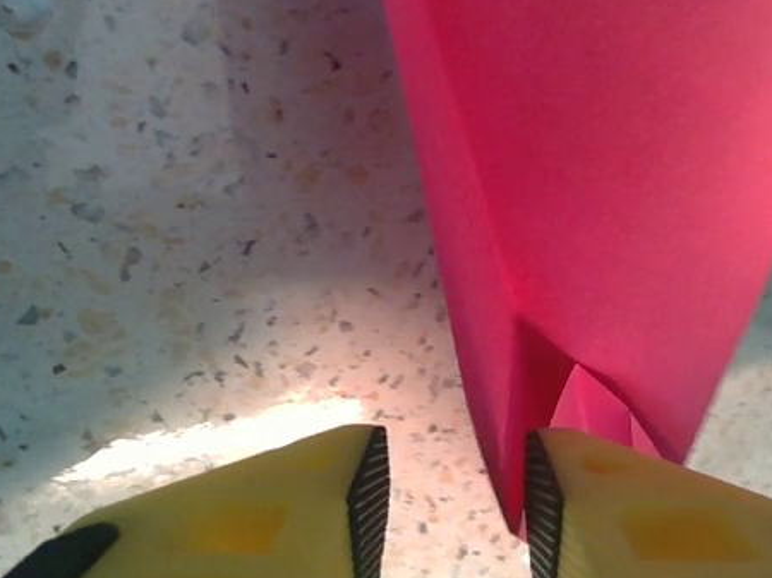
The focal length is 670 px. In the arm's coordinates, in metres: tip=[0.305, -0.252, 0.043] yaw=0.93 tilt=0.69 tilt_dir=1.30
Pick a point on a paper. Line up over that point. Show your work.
Paper: pixel (637, 11)
Spot straight below the gripper: (342, 367)
Offset right in the image ≈ 0.025 m
Offset up in the image ≈ 0.060 m
Image right, in the arm's axes = (cos(yaw), sin(yaw)) = (cos(0.93), sin(0.93)) = (0.598, 0.802)
Image up, in the arm's axes = (-sin(yaw), cos(yaw)) = (-0.802, 0.598)
Move = offset right × image right + offset up × image up = 0.025 × (0.598, 0.802) + 0.060 × (-0.802, 0.598) = (-0.033, 0.056) m
Target = tip + move = (0.305, -0.252) + (-0.033, 0.056) = (0.272, -0.196) m
Length of the move = √((-0.033)² + 0.056²) = 0.065 m
Lined up to begin with (within 0.02 m)? 0.065 ≥ 0.02, so no
